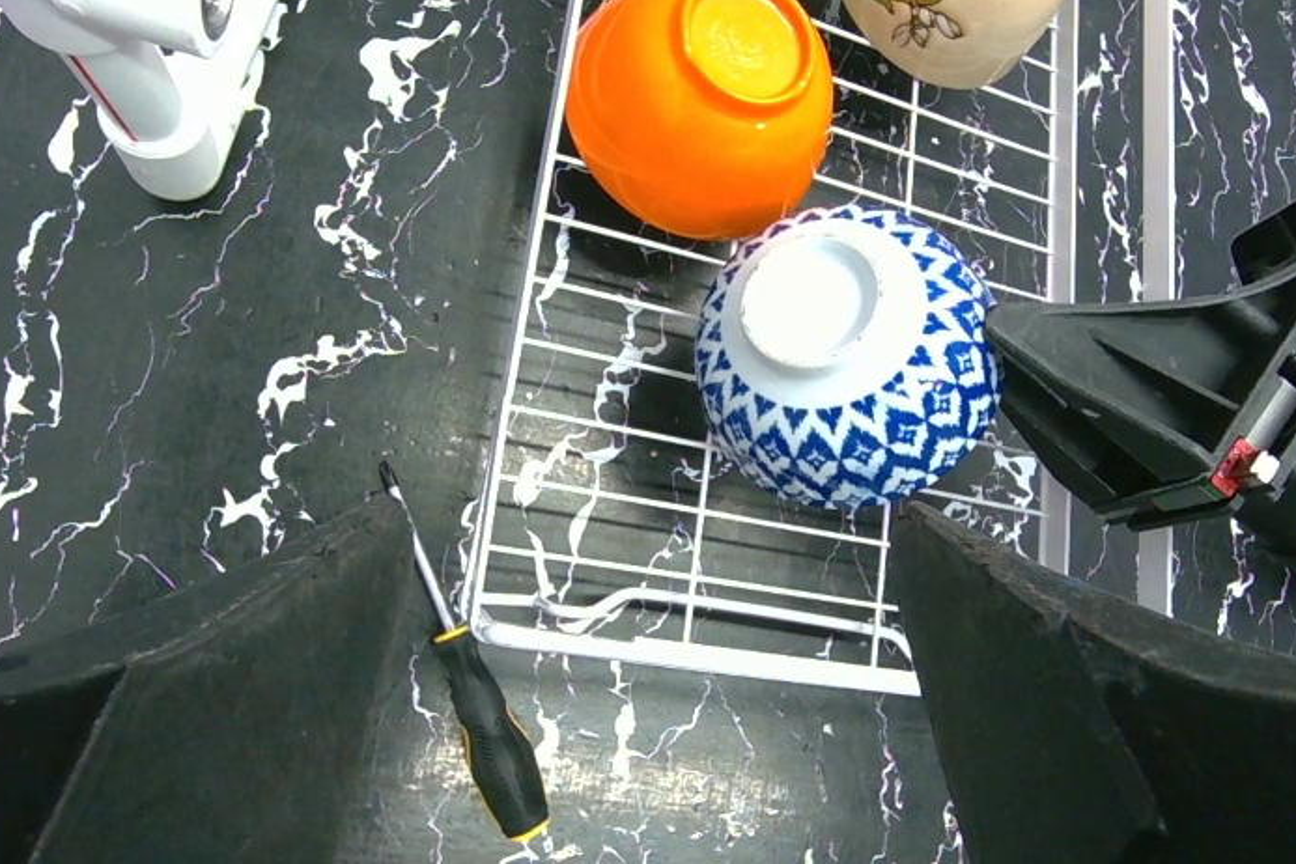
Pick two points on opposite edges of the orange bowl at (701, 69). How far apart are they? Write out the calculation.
Physical size ≈ 10.4 cm
Edge pixels: (566, 104), (831, 104)
Size in the image = 831 − 566 = 265 px
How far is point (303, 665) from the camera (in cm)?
10.4
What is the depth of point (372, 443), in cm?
33.0
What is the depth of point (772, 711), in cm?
36.6
